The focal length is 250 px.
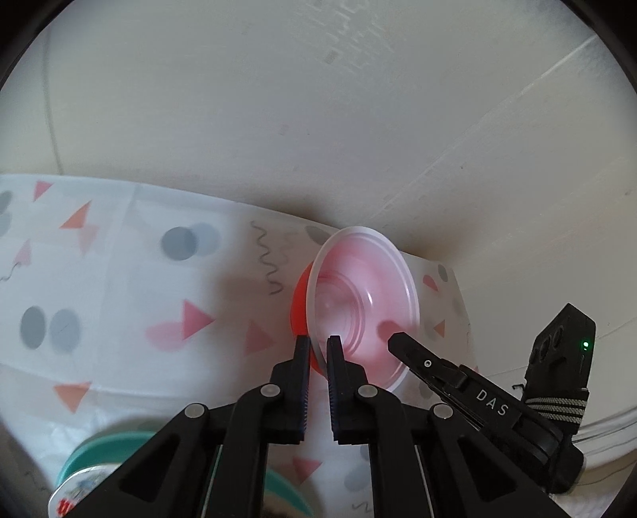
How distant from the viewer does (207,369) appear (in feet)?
0.485

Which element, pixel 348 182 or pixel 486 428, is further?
pixel 348 182

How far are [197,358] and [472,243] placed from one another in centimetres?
52.7

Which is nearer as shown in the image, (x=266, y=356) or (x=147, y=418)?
(x=147, y=418)

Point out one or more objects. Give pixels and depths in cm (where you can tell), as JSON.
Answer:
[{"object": "patterned tablecloth", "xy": [120, 311], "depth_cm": 12.8}, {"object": "red bowl", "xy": [299, 303]}, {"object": "translucent white bowl", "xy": [364, 303], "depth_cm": 20.7}, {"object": "white wall", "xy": [319, 120], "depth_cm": 17.0}]

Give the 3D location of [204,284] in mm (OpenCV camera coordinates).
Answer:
(-85, 5, 170)

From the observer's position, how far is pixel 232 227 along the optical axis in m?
0.201

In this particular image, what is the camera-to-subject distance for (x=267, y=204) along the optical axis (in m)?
0.257

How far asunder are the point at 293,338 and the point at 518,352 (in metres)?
0.899

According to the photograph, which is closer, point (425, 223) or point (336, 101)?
point (336, 101)

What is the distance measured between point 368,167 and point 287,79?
0.125 m

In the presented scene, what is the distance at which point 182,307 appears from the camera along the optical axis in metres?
0.155

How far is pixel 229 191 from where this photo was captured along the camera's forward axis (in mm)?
226

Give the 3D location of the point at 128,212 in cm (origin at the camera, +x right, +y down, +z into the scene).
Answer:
(-15.7, -5.4, 15.4)

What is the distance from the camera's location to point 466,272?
2.045 feet

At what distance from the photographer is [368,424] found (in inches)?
2.57

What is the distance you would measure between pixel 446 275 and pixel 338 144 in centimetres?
27.5

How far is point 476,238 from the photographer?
0.421 metres
